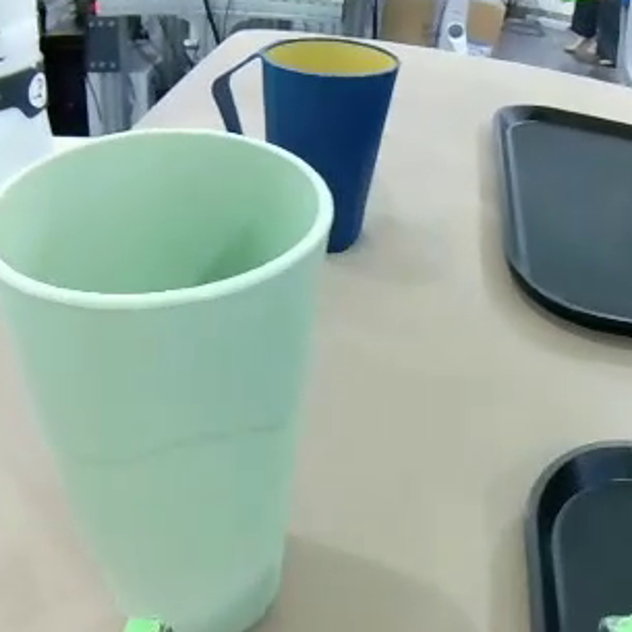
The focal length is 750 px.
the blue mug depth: 372mm
